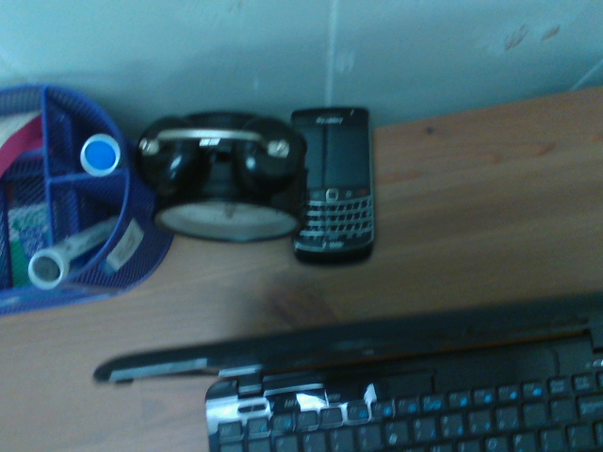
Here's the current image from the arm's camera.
Between the keypad phone at (334, 179) and pixel (61, 117), how far is it?
17.7 cm
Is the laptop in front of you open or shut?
Open
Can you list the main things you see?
Desk organizer, alarm clock, phone, laptop
Distance, pixel (281, 97) to pixel (66, 305)?
That's roughly 21.1 cm.
How much distance separates the camera from the keypad phone at (334, 179)?
The camera is 39.9 cm from the keypad phone at (334, 179).
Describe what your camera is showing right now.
A wooden desk against a pale wall is seen from above, with a blue mesh organizer, a black alarm clock, a keypad phone and a laptop on it.
